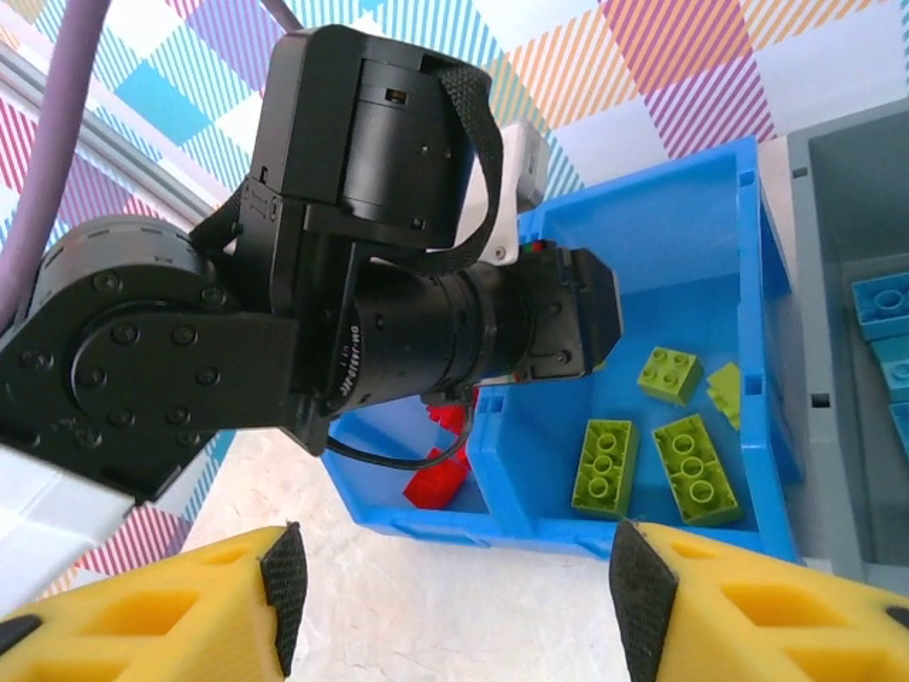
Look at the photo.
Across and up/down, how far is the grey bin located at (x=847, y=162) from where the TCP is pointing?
right: 8.7 inches, then up: 1.0 inches
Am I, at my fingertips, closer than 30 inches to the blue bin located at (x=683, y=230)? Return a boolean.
true
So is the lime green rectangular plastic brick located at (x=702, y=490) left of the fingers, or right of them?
right
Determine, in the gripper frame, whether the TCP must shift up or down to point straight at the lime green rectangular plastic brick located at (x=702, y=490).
down
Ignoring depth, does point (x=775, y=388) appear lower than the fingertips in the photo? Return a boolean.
false
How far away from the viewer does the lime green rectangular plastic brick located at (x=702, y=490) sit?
13.2 inches
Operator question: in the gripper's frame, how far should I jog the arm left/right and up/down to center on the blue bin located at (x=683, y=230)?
right: 6.4 inches, then down: 1.2 inches
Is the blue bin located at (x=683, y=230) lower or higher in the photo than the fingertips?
higher
